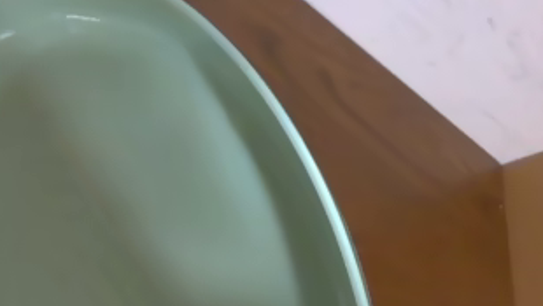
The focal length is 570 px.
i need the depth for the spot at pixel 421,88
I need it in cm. Approximately 69.3 centimeters
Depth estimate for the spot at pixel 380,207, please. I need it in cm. Approximately 56.3 centimeters
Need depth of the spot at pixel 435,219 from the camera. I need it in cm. Approximately 63.1 centimeters
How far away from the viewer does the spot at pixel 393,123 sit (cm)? Approximately 63.4 centimeters
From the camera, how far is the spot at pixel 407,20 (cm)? Approximately 60.0 centimeters
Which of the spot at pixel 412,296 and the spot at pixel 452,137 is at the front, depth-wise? The spot at pixel 412,296
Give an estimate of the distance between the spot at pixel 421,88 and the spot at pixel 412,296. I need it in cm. Approximately 27.0 centimeters
